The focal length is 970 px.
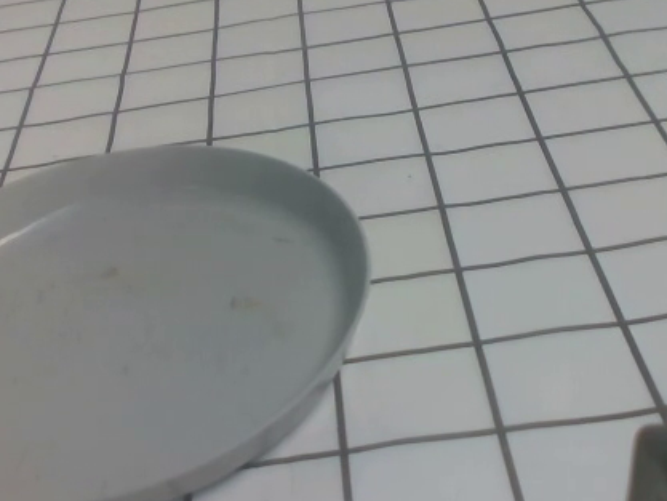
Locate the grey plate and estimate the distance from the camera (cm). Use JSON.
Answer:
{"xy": [117, 332], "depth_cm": 35.8}

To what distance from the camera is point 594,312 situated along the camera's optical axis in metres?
0.335

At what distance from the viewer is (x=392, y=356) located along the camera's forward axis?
33.2cm

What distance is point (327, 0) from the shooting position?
58.5 cm

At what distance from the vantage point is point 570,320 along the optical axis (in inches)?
13.14

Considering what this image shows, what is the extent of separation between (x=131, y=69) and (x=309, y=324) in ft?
0.831

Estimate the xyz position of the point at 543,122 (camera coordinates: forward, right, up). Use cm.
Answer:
(44.4, 9.4, 5.7)

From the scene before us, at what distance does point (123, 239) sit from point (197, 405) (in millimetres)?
110

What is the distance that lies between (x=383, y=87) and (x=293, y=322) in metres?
0.181

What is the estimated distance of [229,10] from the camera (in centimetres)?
59.2

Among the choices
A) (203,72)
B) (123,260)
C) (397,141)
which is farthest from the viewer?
(203,72)

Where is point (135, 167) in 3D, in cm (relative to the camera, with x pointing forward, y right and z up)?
(43.2, -8.7, 3.6)

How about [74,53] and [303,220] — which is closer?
[303,220]

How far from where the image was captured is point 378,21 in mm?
553

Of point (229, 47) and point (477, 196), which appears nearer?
point (477, 196)

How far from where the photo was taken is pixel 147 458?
1.000 ft

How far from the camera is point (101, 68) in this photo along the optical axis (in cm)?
54.8

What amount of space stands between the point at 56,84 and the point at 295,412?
31.0 centimetres
